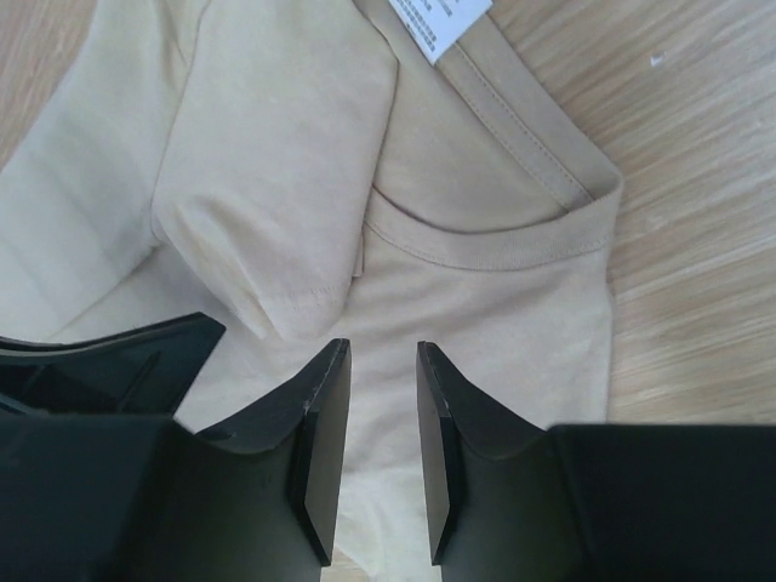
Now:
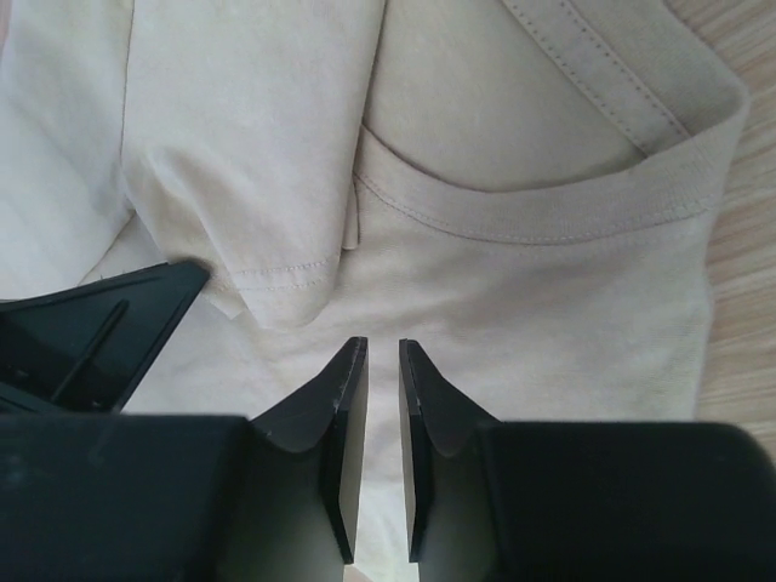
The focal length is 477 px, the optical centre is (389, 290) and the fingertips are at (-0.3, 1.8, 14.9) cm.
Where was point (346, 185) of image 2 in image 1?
[359, 228]
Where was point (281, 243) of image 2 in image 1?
[305, 272]
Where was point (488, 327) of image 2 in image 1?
[463, 333]
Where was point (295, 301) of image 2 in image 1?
[315, 317]
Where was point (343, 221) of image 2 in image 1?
[355, 255]
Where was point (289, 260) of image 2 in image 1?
[312, 285]
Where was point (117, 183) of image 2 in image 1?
[143, 226]
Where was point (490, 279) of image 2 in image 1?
[464, 297]
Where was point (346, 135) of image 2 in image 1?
[361, 191]
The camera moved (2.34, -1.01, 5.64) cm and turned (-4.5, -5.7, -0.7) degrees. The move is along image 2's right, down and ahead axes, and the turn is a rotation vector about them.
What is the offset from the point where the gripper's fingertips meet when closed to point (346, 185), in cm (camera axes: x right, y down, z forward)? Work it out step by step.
Same point in image 1: (359, 228)
Lens distortion: small
Without the rotation = (359, 228) rotated by (4.5, 5.7, 0.7) degrees = (407, 189)
Disparity in x = 407 - 346 = 61 px
Pixels from centre = 407 - 389 = 18 px
Depth = (focal length * move right - pixels from centre * move ahead) / disparity = (477 * 2.34 - 18 * 5.64) / 61 = (1116.18 - 101.52) / 61 = 1014.66 / 61 = 16.6 cm
Right of the camera = (x - centre x) * depth / focal length = (346 - 389) * 16.6 / 477 = -1.5 cm
Down from the camera = (y - centre y) * depth / focal length = (185 - 290) * 16.6 / 477 = -3.7 cm
Offset = (right, down, depth) - fingertips = (-1.5, -3.7, 16.6) - (-0.3, 1.8, 14.9) = (-1.2, -5.5, 1.7) cm
Between the fingers? no
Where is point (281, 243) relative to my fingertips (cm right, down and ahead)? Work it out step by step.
Same point in image 1: (305, 272)
Lens distortion: small
Without the rotation = (305, 272) rotated by (4.5, 5.7, 0.7) degrees = (353, 234)
Disparity in x = 353 - 281 = 72 px
Pixels from centre = 353 - 389 = -36 px
Depth = (focal length * move right - pixels from centre * move ahead) / disparity = (477 * 2.34 - (-36) * 5.64) / 72 = (1116.18 - (-203.04)) / 72 = 1319.22 / 72 = 18.3 cm
Right of the camera = (x - centre x) * depth / focal length = (281 - 389) * 18.3 / 477 = -4.1 cm
Down from the camera = (y - centre y) * depth / focal length = (243 - 290) * 18.3 / 477 = -1.8 cm
Offset = (right, down, depth) - fingertips = (-4.1, -1.8, 18.3) - (-0.3, 1.8, 14.9) = (-3.8, -3.6, 3.4) cm
Between the fingers? no
